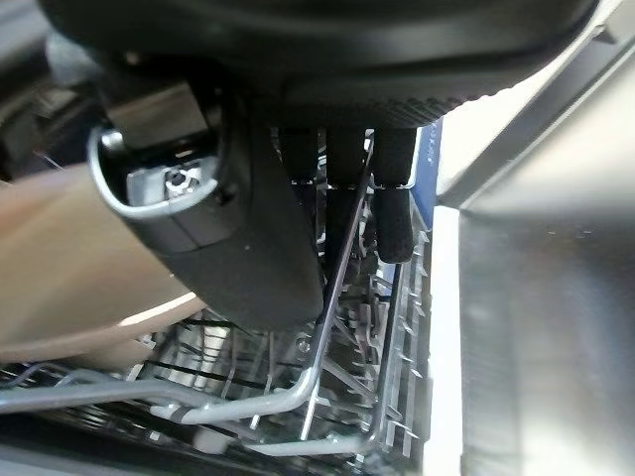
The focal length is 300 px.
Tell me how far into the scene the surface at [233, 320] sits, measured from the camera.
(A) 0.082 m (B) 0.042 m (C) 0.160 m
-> (A)
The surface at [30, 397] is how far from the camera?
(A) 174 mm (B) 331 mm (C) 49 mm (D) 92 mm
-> (D)
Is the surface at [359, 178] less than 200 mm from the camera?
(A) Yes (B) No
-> (A)
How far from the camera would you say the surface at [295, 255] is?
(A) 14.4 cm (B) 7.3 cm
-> (B)
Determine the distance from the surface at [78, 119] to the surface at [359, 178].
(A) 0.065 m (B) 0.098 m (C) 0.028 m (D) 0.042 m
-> (B)
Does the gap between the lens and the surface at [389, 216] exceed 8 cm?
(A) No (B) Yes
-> (B)
